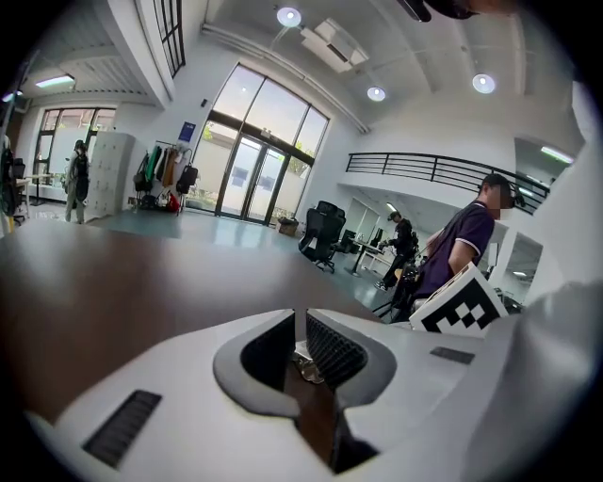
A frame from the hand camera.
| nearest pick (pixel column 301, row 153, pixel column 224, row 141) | pixel column 224, row 141 |
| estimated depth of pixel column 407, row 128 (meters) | 3.08 |
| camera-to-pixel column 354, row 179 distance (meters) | 4.50 |
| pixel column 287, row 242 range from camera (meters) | 3.68 |
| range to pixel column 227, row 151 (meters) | 3.19 |
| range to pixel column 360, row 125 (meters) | 4.14 |
